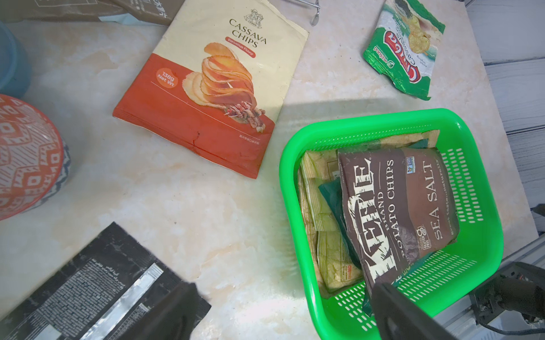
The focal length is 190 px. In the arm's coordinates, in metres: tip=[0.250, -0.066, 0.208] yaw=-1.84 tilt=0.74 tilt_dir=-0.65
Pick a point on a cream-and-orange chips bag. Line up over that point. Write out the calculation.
Cream-and-orange chips bag: pixel (205, 95)
Where the gripper would land: (236, 244)
Gap right in the image ≈ -0.055 m
Gap up in the image ≈ 0.199 m
Image right, in the arm's axes = (cos(yaw), sin(yaw)) = (cos(-1.84), sin(-1.84)) = (-0.266, -0.964)
Image up, in the arm's axes = (-sin(yaw), cos(yaw)) = (0.964, -0.266)
Move = gap right × image right + gap up × image up = -0.055 × (-0.266, -0.964) + 0.199 × (0.964, -0.266) = (0.206, 0.000) m
Goal = tip + move = (0.250, -0.066) + (0.206, 0.000) = (0.456, -0.066) m
Length of the move = √(0.206² + 0.000²) = 0.206 m
Lined up to begin with (within 0.02 m)? 0.206 ≥ 0.02, so no
